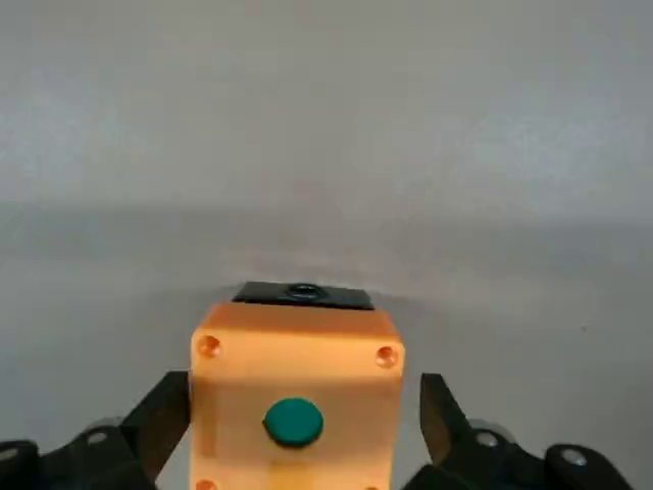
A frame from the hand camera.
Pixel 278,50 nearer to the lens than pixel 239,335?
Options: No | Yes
No
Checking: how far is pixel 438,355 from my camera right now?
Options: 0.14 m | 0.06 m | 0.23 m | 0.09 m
0.23 m
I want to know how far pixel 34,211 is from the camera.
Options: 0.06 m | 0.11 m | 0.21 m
0.21 m
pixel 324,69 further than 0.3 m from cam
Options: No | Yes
No
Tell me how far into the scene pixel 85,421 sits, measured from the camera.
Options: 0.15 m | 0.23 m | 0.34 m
0.23 m
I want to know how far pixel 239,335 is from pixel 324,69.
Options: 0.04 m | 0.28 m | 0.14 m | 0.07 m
0.14 m
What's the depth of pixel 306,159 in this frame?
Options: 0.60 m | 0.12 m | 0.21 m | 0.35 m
0.21 m
